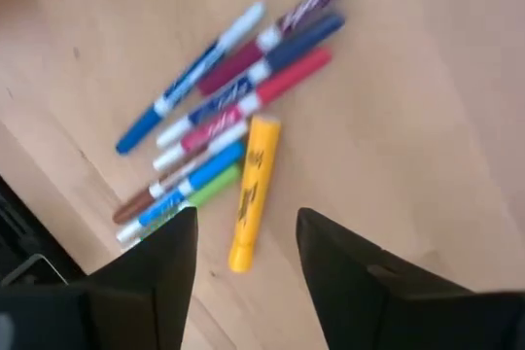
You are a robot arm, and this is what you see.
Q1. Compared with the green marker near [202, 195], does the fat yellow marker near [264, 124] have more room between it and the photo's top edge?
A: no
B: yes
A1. A: no

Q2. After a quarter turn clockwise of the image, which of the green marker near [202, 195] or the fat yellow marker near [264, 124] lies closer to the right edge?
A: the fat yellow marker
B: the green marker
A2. A: the fat yellow marker

